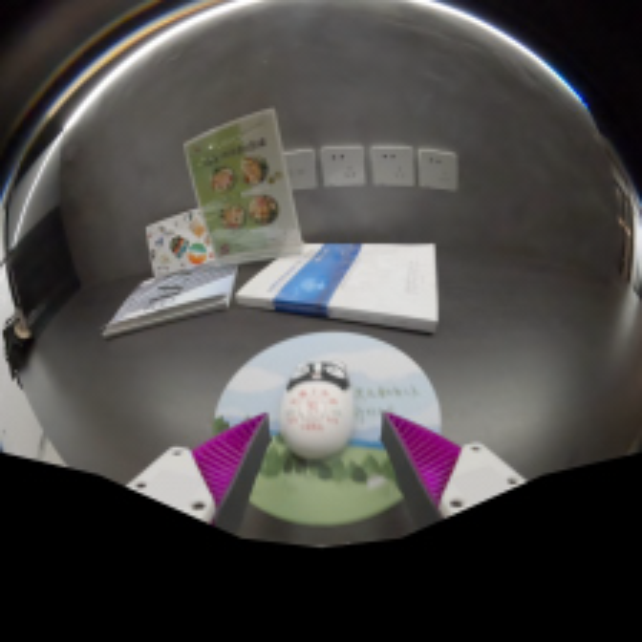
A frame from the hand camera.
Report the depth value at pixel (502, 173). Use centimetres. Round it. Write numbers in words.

Thirty-eight centimetres.

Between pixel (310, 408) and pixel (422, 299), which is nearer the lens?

Pixel (310, 408).

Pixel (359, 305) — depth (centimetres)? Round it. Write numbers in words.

Thirty-three centimetres.

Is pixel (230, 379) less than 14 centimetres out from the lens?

No.

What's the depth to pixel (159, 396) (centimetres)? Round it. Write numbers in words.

Twenty-five centimetres.

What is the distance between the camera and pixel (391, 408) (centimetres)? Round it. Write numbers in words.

Twenty-two centimetres.

